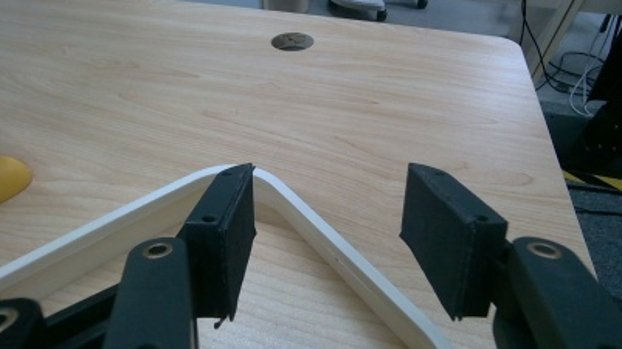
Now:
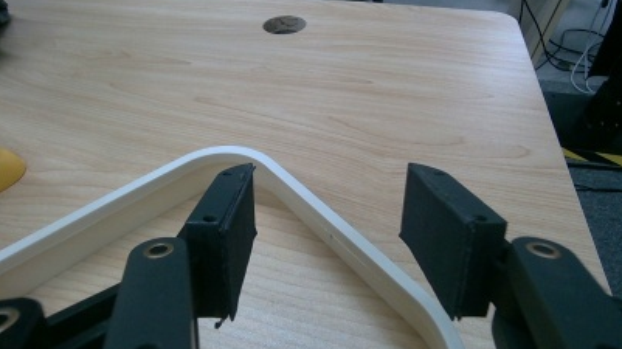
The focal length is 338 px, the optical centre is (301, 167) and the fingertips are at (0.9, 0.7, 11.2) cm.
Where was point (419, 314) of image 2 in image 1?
[422, 342]
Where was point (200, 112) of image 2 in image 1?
[208, 127]
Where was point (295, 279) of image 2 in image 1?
[299, 302]
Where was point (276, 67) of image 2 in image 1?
[284, 84]
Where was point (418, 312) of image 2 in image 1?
[421, 340]
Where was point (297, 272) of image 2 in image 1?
[301, 294]
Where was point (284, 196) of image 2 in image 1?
[289, 214]
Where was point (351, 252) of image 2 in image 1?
[355, 275]
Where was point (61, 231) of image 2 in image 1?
[69, 246]
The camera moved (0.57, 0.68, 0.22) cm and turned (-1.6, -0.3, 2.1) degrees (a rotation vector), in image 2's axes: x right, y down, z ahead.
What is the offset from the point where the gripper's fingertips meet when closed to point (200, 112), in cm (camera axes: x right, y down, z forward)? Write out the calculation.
Match in image 1: (208, 127)
Lens distortion: small
Corrected for the turn = (208, 127) rotated by (1.6, 0.3, -2.1) degrees = (208, 121)
Parallax in y = 121 - 112 = 9 px, too small to triangulate
Depth by eye: about 27.3 cm
Right of the camera = (x - centre x) * depth / focal length = (200 - 301) * 27.3 / 338 = -8.2 cm
Down from the camera = (y - centre y) * depth / focal length = (112 - 167) * 27.3 / 338 = -4.4 cm
Offset = (right, down, depth) - fingertips = (-8.2, -4.4, 27.3) - (0.9, 0.7, 11.2) = (-9.1, -5.1, 16.1) cm
Between the fingers? no
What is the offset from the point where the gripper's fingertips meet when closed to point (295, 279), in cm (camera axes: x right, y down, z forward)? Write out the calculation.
Match in image 1: (299, 302)
Lens distortion: small
Corrected for the turn = (299, 302) rotated by (1.6, 0.3, -2.1) degrees = (306, 291)
Parallax in y = 291 - 279 = 12 px
Pixels from centre = 291 - 167 = 124 px
Depth = (focal length * move down - pixels from centre * move ahead) / parallax = (338 * 0.68 - 124 * 0.22) / 12 = (229.84 - 27.28) / 12 = 202.56 / 12 = 16.9 cm
Right of the camera = (x - centre x) * depth / focal length = (295 - 301) * 16.9 / 338 = -0.3 cm
Down from the camera = (y - centre y) * depth / focal length = (279 - 167) * 16.9 / 338 = 5.6 cm
Offset = (right, down, depth) - fingertips = (-0.3, 5.6, 16.9) - (0.9, 0.7, 11.2) = (-1.2, 4.9, 5.7) cm
Between the fingers? no
